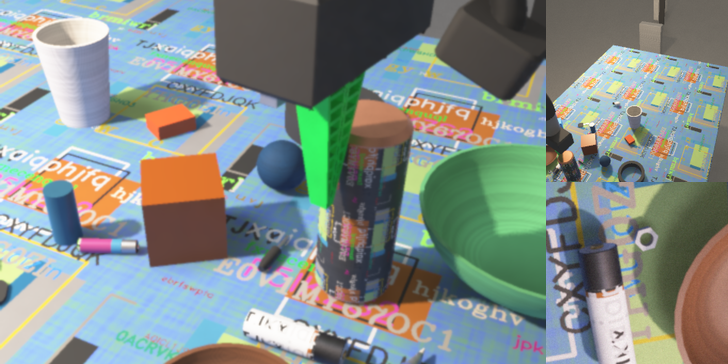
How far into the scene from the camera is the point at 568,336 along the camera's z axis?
0.709 feet

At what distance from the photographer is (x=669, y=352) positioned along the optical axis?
229mm

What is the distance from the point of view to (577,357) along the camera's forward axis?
0.721 ft

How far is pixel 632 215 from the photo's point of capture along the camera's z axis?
20.7 cm
